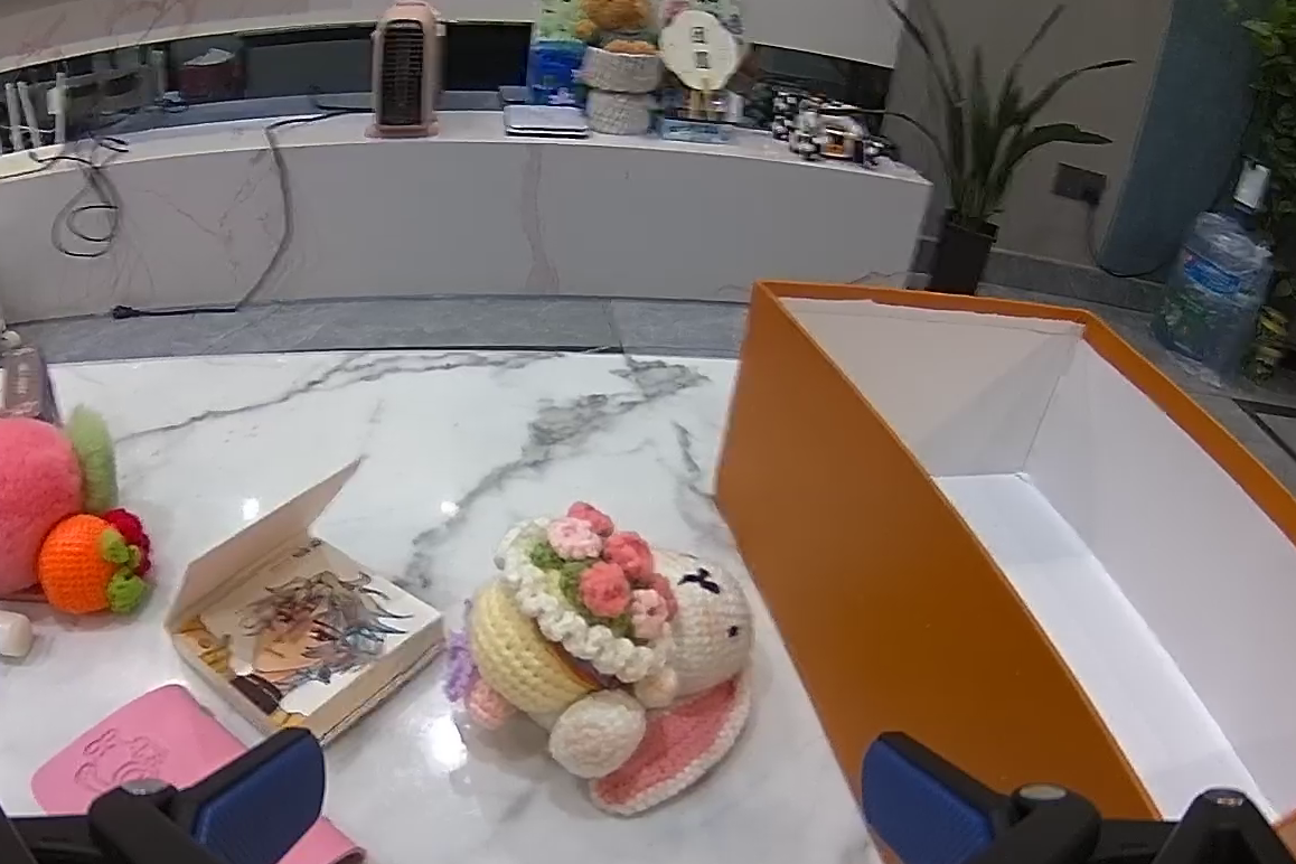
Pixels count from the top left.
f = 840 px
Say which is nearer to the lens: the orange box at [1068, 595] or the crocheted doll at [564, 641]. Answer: crocheted doll
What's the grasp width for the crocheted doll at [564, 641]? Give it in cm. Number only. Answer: 7.0
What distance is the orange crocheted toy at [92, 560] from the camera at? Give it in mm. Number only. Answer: 306
